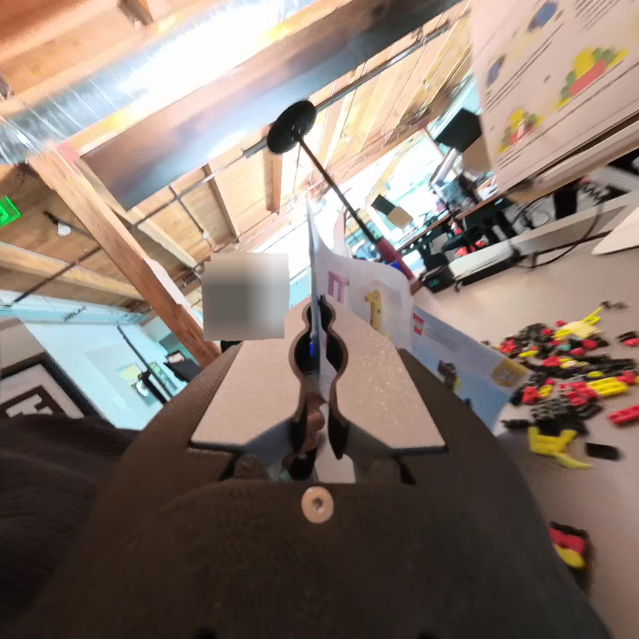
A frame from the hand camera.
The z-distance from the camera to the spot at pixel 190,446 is 0.064m.
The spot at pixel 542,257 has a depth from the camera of 0.515m.
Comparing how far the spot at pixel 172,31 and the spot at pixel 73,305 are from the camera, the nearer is the spot at pixel 172,31.
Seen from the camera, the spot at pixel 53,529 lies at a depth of 0.190m.
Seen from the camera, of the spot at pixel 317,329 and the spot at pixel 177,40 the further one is the spot at pixel 177,40.
